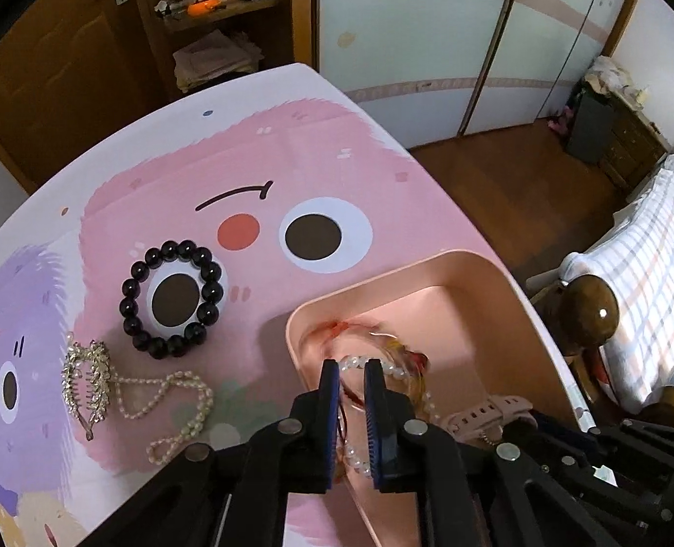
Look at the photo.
| excess range of the spot at pixel (409, 504) relative to the spot at pixel (381, 460) (inches) | 2.6 |
| the spot at pixel (134, 457) to the spot at pixel (271, 111) dist (inches) | 13.6 |
| proximity winner the spot at pixel (516, 299) vs the spot at pixel (98, 336) | spot at pixel (516, 299) |
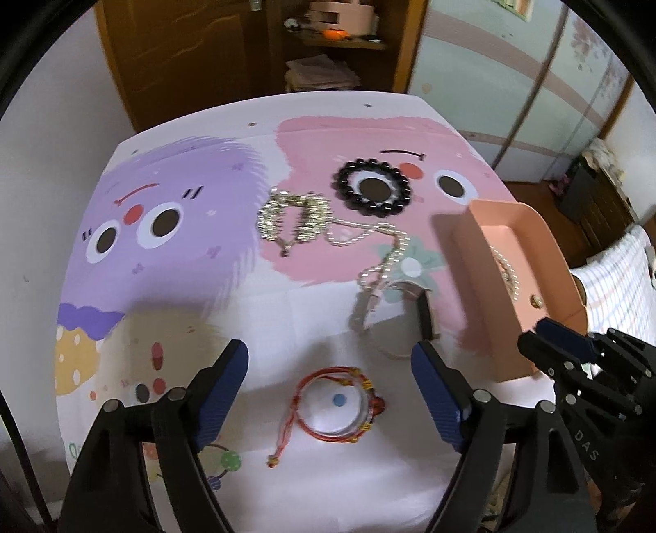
| the spot at pixel (352, 140) to the spot at pixel (468, 210) dist (inches) | 7.6 |
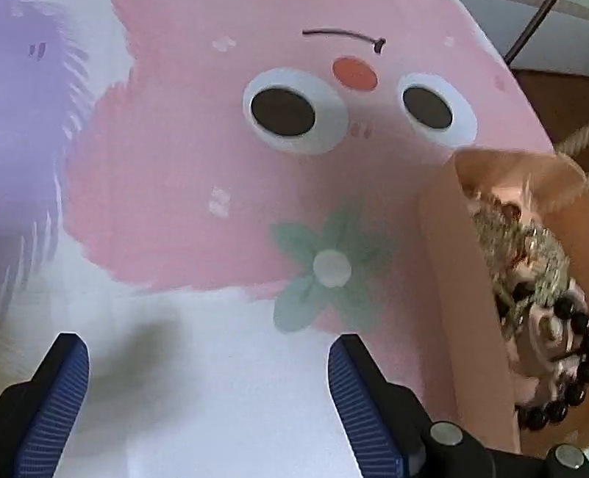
| the spot at pixel (79, 372) to the spot at pixel (305, 92) dist (inches) | 9.1 |
